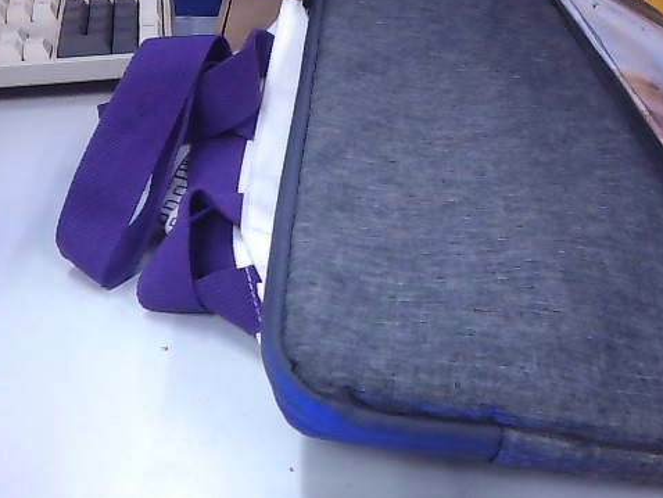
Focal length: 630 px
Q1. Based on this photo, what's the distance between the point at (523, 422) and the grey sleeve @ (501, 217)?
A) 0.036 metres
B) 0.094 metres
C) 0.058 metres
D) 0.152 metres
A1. B

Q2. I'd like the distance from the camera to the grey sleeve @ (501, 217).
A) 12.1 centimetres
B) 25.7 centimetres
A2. B

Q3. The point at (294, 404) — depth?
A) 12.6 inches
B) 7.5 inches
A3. B

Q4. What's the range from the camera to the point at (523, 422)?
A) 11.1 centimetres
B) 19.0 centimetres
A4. B

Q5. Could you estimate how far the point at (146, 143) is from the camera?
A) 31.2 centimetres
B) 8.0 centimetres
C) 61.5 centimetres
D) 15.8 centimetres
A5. A

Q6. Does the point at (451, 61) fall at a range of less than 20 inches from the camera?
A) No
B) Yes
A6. B

